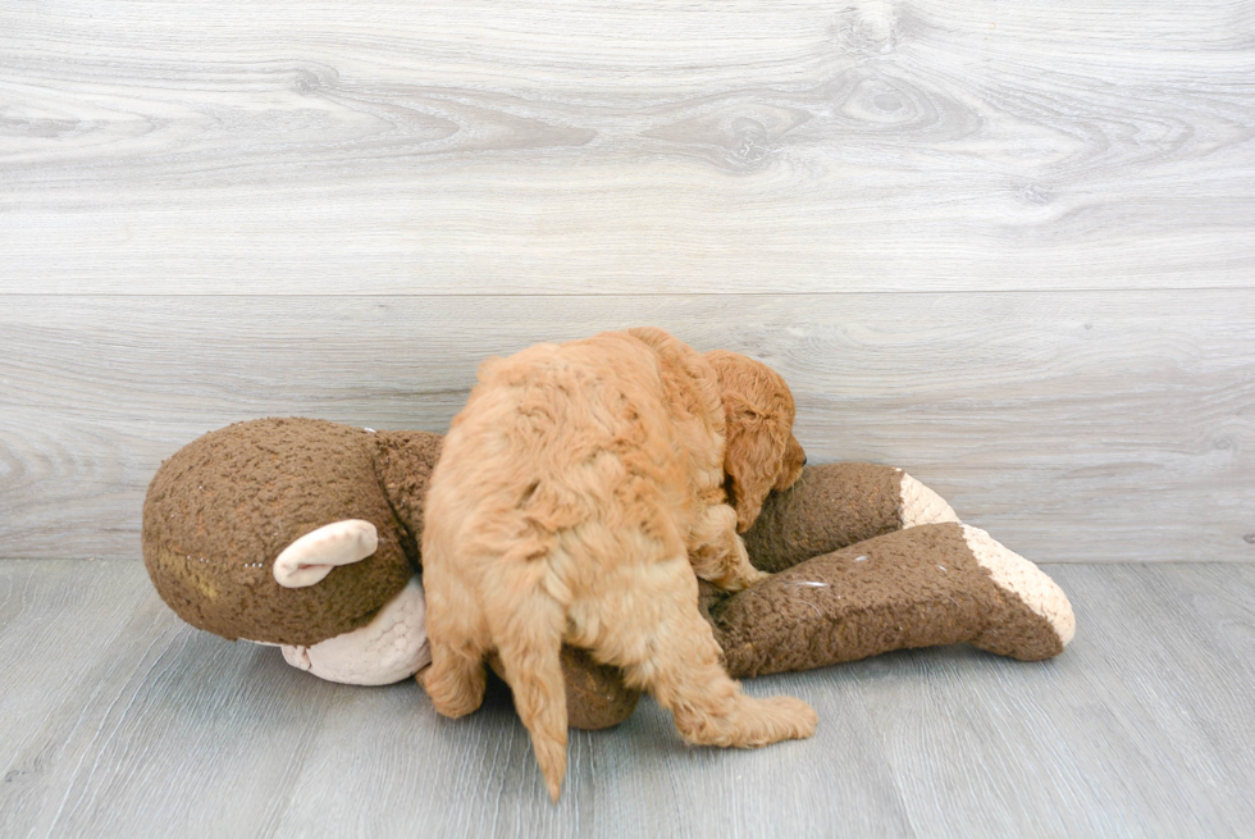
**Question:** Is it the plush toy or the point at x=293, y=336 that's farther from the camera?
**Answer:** the point at x=293, y=336

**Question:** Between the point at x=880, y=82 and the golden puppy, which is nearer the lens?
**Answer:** the golden puppy

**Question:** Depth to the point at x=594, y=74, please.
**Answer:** ~842 millimetres

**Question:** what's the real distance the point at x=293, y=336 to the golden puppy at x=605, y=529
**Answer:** ~364 millimetres

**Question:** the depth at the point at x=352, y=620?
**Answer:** ~760 millimetres

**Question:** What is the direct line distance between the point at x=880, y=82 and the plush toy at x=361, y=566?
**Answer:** ~514 millimetres

